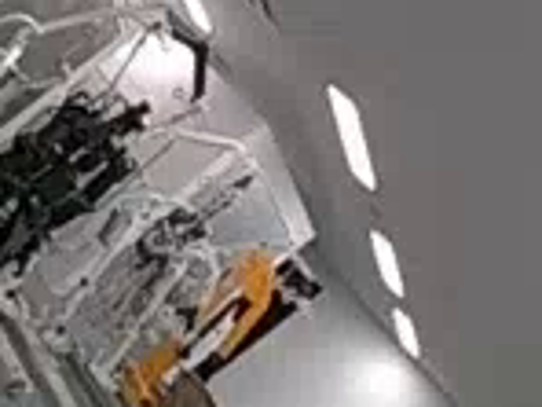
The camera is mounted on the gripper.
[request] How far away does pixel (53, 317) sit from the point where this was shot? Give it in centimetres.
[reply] 515.0 centimetres
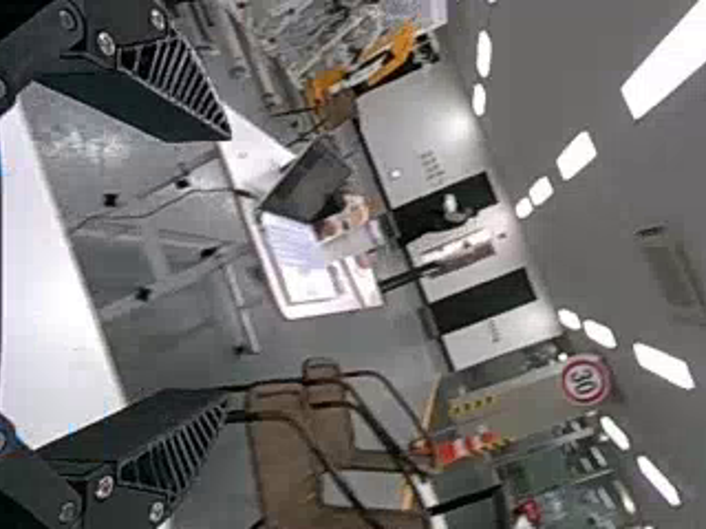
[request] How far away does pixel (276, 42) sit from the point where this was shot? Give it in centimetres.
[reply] 516.1 centimetres
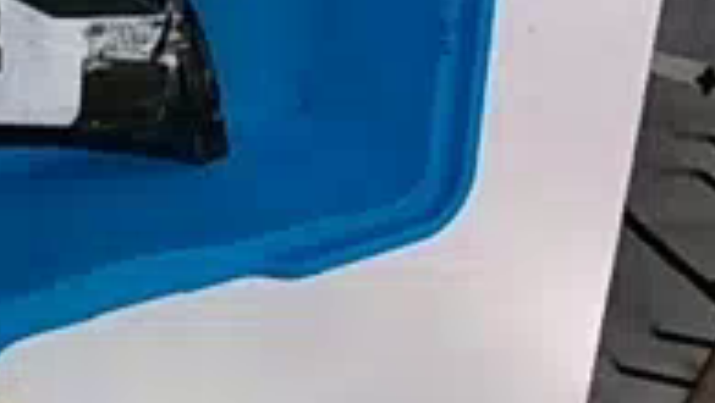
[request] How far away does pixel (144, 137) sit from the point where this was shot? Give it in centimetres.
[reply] 26.7 centimetres
